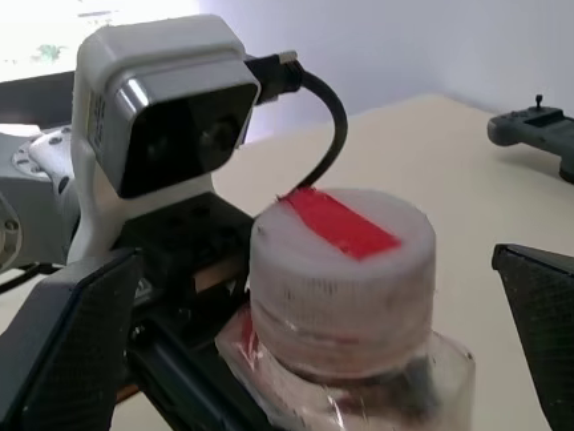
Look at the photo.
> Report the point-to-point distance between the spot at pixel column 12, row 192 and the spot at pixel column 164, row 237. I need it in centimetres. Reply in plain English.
Around 9.6 centimeters, point to point.
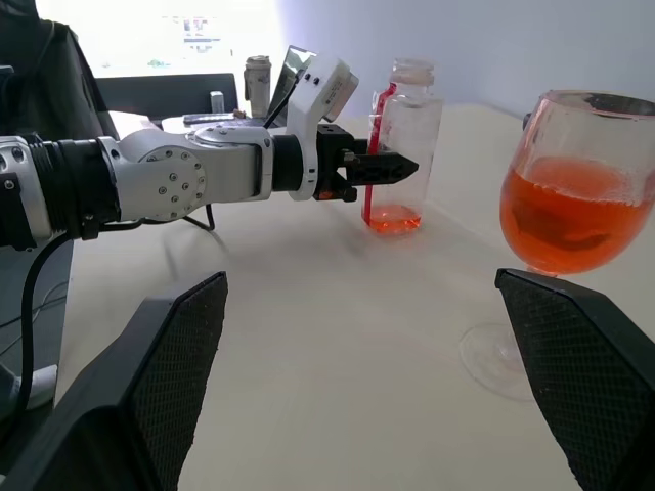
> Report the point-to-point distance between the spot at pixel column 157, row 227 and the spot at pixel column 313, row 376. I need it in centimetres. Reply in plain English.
Around 25.2 centimeters, point to point.
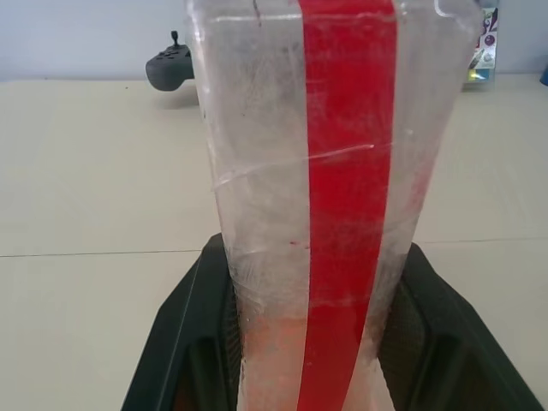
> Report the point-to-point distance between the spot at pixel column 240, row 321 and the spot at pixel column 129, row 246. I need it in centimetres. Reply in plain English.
Around 16.7 centimeters, point to point.
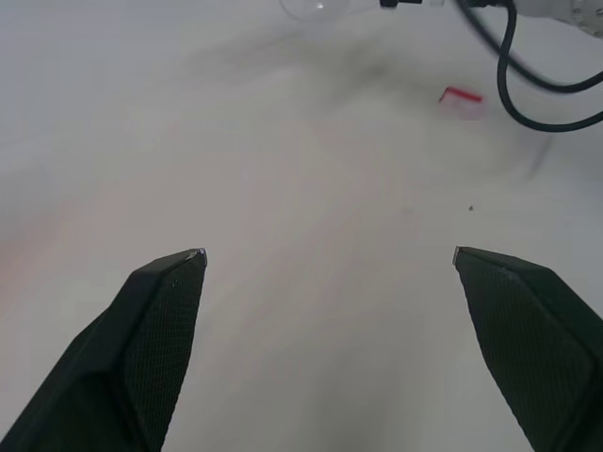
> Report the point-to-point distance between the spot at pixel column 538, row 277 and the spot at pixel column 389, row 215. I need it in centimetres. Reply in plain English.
Around 16.4 centimeters, point to point.
